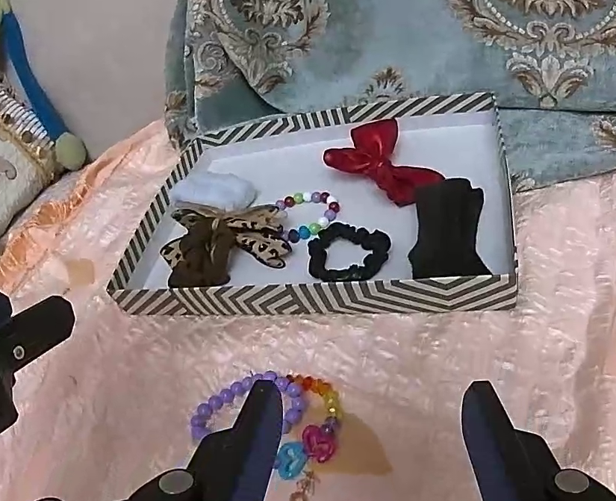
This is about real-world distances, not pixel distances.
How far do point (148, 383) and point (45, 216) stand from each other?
0.403m

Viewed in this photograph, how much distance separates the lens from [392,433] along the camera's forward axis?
0.240 metres

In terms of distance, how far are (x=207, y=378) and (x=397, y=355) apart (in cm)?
13.3

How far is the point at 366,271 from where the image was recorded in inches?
12.97

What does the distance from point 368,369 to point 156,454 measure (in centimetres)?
15.2

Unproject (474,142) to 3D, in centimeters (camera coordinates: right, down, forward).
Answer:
(15.3, -10.3, 40.3)

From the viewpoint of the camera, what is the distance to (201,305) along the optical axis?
35.0cm

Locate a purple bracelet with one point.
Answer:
[216, 404]

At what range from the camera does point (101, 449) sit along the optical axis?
0.936 ft

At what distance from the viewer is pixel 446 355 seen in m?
0.267

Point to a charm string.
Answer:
[313,446]

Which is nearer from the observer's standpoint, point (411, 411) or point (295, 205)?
point (411, 411)

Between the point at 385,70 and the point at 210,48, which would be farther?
the point at 210,48

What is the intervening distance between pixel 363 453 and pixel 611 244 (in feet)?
0.752

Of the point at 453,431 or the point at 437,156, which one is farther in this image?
the point at 437,156

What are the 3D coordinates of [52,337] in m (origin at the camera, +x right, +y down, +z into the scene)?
(-0.106, 0.034, 0.166)

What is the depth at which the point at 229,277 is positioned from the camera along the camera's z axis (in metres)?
0.382

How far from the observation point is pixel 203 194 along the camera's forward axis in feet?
1.410

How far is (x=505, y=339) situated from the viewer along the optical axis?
26.2 centimetres
